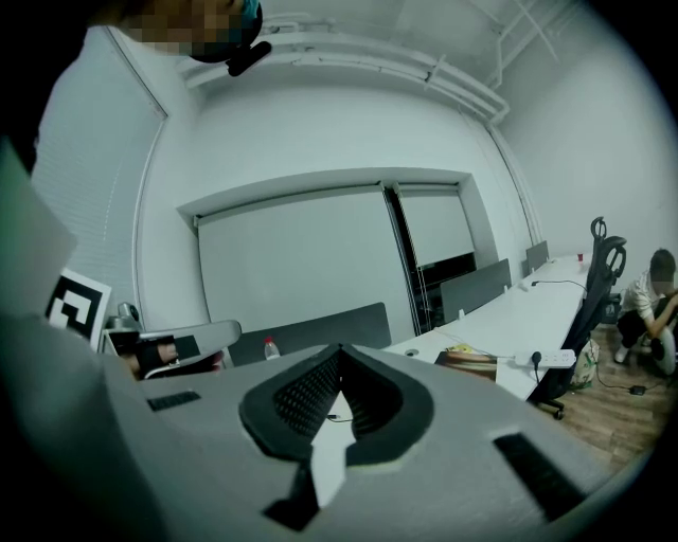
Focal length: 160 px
1. Find the depth of the spot at [414, 391].
Looks like 5.2cm.
2. Find the depth of the spot at [218, 212].
Looks like 84.4cm.
3. Find the depth of the spot at [308, 156].
Looks like 80.6cm.
4. Find the depth of the spot at [262, 268].
Looks like 86.2cm.
5. Find the depth of the spot at [442, 211].
Looks like 114.9cm.
